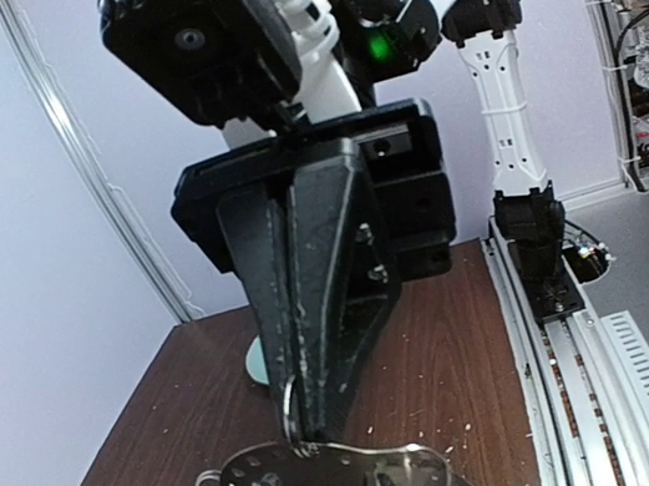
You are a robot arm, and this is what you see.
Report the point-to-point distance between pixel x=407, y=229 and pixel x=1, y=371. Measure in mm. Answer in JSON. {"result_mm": 691}
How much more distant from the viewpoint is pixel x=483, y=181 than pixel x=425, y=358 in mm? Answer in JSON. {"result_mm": 173}
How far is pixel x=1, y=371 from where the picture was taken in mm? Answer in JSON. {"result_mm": 515}
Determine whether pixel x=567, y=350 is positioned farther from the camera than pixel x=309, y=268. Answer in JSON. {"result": true}
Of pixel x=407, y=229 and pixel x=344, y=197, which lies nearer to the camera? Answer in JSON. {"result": "pixel x=344, y=197"}
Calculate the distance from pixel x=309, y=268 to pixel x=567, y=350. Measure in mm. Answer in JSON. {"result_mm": 437}
